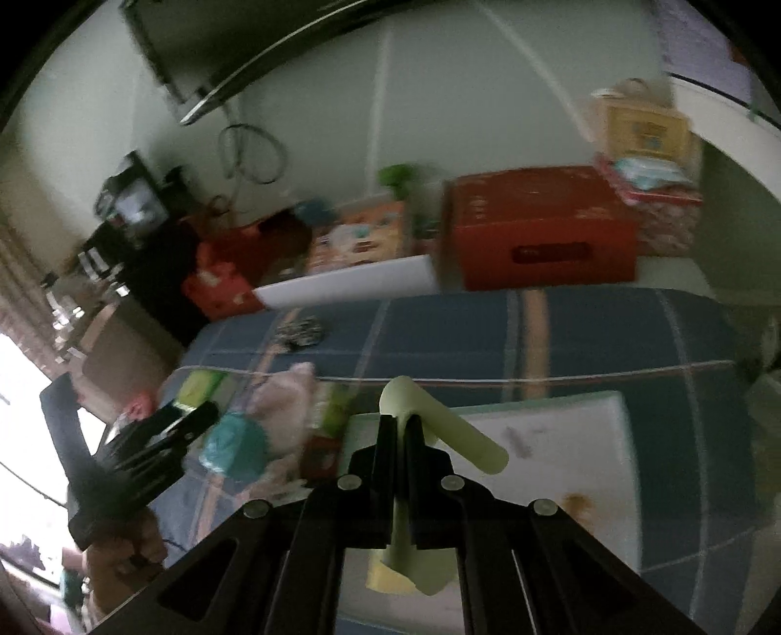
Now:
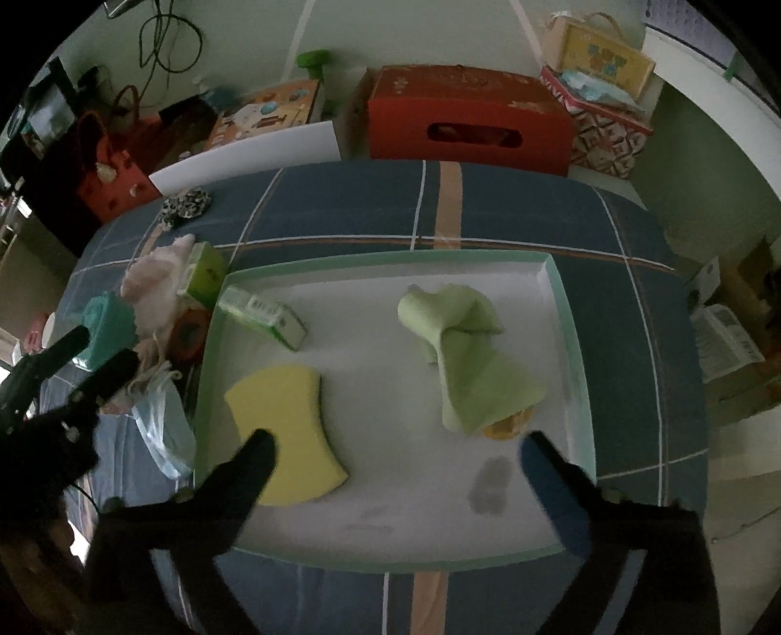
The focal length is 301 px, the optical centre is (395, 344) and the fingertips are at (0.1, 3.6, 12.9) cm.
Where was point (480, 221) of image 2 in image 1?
[564, 357]
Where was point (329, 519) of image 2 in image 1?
[430, 602]
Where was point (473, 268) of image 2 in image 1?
[558, 413]
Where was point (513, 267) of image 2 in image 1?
[590, 406]
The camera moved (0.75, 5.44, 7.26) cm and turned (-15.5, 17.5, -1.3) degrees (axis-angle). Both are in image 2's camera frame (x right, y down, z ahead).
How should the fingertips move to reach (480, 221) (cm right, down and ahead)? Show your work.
Same point in image 1: (564, 357)
Lens distortion: too large to triangulate
Depth by eye ≈ 28.2 cm
Right of the camera ≈ 8.7 cm
Down from the camera ≈ -12.6 cm
Offset = (right, down, depth) - fingertips = (8.7, -12.6, 28.2) - (0.1, 3.6, 12.9) = (8.6, -16.2, 15.3) cm
Between the fingers? no
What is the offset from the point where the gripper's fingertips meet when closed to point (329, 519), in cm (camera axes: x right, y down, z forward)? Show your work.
Same point in image 1: (430, 602)
Lens distortion: too large to triangulate
Depth by eye ≈ 19.2 cm
Right of the camera ≈ -4.9 cm
Down from the camera ≈ 13.0 cm
Offset = (right, down, depth) - fingertips = (-4.9, 13.0, 19.2) - (0.1, 3.6, 12.9) = (-5.0, 9.4, 6.3) cm
Between the fingers? no
